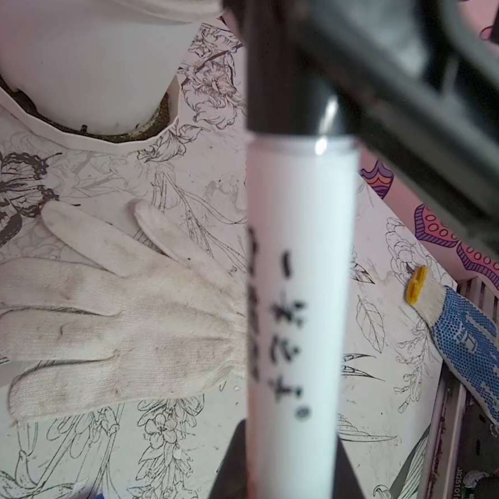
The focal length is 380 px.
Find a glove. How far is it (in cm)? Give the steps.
Location: (153, 340)
Edges: (102, 221), (130, 399)
Apparent span = √((130 − 102)² + (399 − 221)²) = 180 px
Real span ≈ 12.2 cm
Depth = focal length × real span ÷ apparent span = 380 × 12.2 ÷ 180 = 25.8 cm
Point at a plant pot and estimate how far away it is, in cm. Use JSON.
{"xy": [93, 37], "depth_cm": 24.1}
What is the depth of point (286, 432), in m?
0.051
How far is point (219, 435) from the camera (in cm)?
27.0
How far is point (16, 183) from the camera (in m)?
0.270
